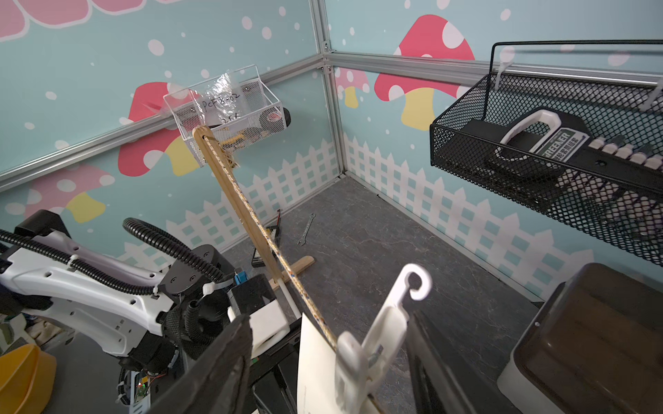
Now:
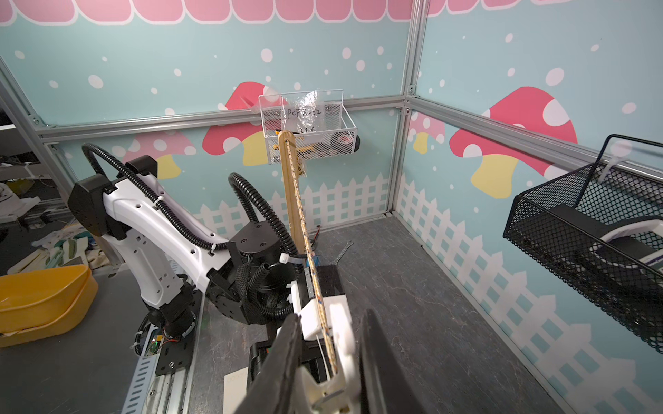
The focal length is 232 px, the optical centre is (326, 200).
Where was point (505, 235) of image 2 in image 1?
[432, 163]
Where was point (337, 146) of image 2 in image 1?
[268, 126]
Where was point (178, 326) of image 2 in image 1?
[159, 362]
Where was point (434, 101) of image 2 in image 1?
[351, 52]
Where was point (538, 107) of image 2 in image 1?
[437, 33]
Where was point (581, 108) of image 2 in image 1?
[470, 25]
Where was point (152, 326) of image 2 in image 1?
[133, 372]
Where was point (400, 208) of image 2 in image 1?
[351, 166]
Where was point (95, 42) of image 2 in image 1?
out of view
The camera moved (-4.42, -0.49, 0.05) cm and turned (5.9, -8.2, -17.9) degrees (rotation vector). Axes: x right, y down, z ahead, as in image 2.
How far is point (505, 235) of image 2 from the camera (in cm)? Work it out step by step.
In image 1: (432, 163)
Lens distortion: small
Corrected for the turn = (432, 163) rotated by (-5.9, 8.2, 17.9) degrees = (477, 227)
Shift in x = 477 − 505 = -28 px
Pixels from centre = 477 − 326 = 151 px
Depth = (focal length × move right − pixels from centre × move ahead) / shift = (232 × (-4.42) − 151 × 0.05) / (-28) = (-1025.44 − 7.55) / (-28) = -1032.99 / (-28) = 36.9 cm
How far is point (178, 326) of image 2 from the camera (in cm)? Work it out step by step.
In image 1: (159, 362)
Lens distortion: small, but non-square pixels can throw off triangulation
Depth ≈ 54.7 cm
